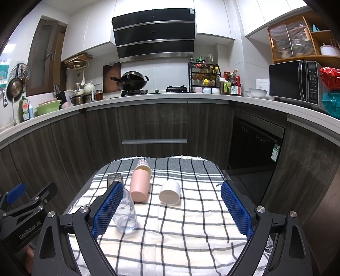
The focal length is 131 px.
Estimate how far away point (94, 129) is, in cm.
109.6
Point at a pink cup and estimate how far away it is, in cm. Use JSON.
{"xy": [139, 186], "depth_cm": 40.7}
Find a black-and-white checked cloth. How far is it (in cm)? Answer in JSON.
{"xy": [170, 233], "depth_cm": 29.2}
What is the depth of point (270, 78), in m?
0.63
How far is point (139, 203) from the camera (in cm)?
40.4
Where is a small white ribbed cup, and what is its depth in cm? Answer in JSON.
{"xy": [142, 163], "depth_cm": 54.3}
